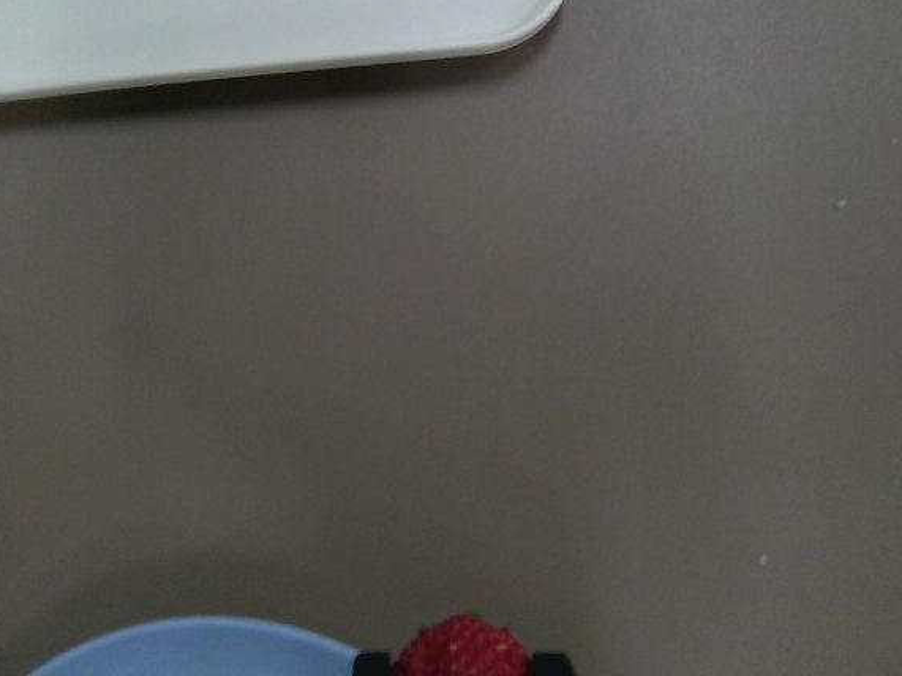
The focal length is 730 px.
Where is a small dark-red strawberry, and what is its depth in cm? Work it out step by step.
Pixel: (465, 645)
Opposite edges: (408, 645), (520, 645)
Size in pixels = 520 - 408 = 112 px
Physical size ~ 2.3 cm
Depth = focal length * physical size / size in pixels = 730 * 2.3 / 112 = 15.0 cm
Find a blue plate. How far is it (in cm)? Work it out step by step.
Pixel: (180, 645)
Opposite edges: (78, 646), (349, 646)
Size in pixels = 349 - 78 = 271 px
Physical size ~ 8.5 cm
Depth = focal length * physical size / size in pixels = 730 * 8.5 / 271 = 22.9 cm
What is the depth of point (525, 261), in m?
0.259
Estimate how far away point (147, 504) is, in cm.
26.5
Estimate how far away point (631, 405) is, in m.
0.245
